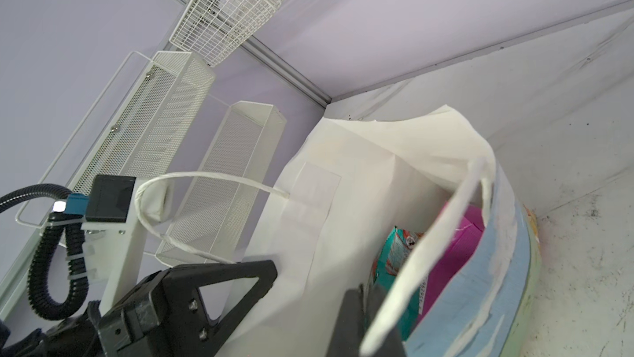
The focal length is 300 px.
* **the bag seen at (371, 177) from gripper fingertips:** 17.8 cm
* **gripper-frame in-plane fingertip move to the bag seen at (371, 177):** right by 0.8 cm; down by 6.6 cm
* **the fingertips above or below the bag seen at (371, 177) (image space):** below
